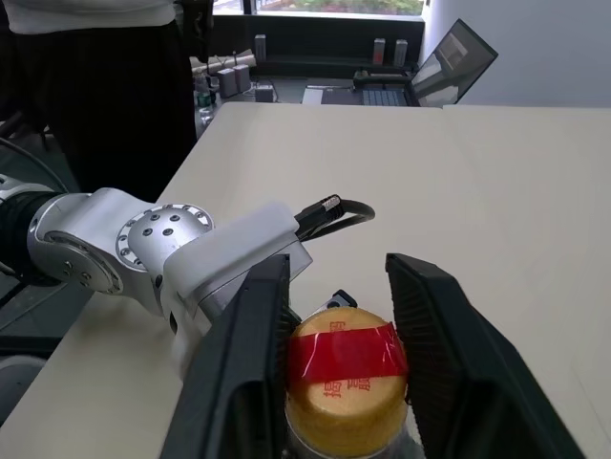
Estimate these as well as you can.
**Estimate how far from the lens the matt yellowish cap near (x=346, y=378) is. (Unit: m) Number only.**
0.080

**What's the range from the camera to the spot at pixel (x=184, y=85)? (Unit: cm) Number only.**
75.8

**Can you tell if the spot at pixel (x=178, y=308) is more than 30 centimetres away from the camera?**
no

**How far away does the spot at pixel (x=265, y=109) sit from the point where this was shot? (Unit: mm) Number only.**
656

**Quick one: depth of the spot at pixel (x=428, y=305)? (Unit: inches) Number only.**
3.0

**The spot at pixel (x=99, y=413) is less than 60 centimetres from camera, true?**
yes

